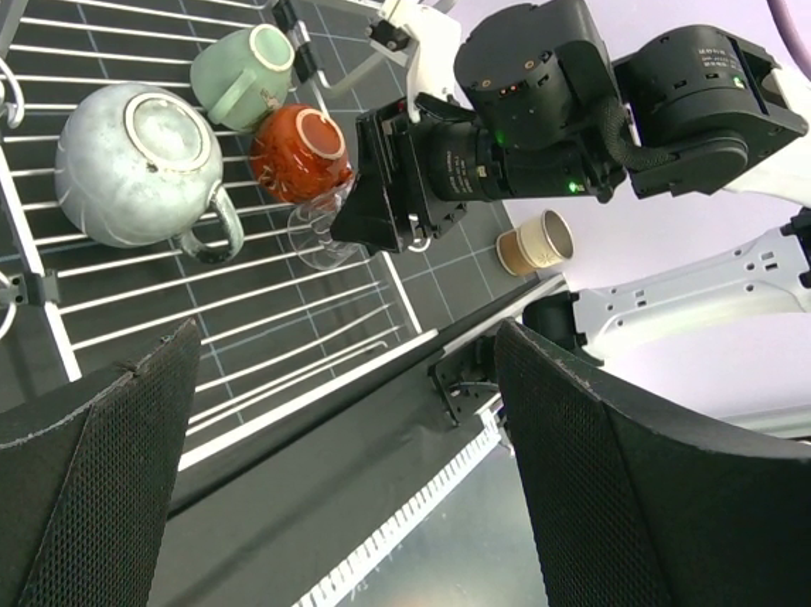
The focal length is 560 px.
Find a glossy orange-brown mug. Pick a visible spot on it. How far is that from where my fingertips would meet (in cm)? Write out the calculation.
Where the fingertips would meet: pixel (346, 338), depth ≈ 14.9 cm
Glossy orange-brown mug: pixel (302, 152), depth ≈ 44.7 cm
Forward = object depth − fingertip depth = 44.7 − 14.9 = 29.8 cm
Right of the fingertips ≈ -4.3 cm
Down from the fingertips ≈ -11.3 cm
Distance = √(forward² + right² + down²) = √(29.8² + (-4.3)² + (-11.3)²) = 32.2 cm
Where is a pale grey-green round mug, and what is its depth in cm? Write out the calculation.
Location: (139, 162)
Opposite edges: (55, 154), (223, 179)
Span in pixels = √((223 − 55)² + (179 − 154)²) = 170 px
Physical span ≈ 9.7 cm
Depth = focal length × physical span / span in pixels = 560 × 9.7 / 170 = 32.0 cm
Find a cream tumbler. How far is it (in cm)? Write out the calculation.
Location: (535, 242)
Opposite edges: (498, 258), (569, 230)
Span in pixels = √((569 − 498)² + (258 − 230)²) = 76 px
Physical span ≈ 10.9 cm
Depth = focal length × physical span / span in pixels = 560 × 10.9 / 76 = 80.3 cm
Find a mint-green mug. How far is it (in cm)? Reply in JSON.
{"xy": [245, 70], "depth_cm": 44.4}
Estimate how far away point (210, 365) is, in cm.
43.9
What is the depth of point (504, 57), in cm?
27.0
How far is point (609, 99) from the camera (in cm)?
27.9
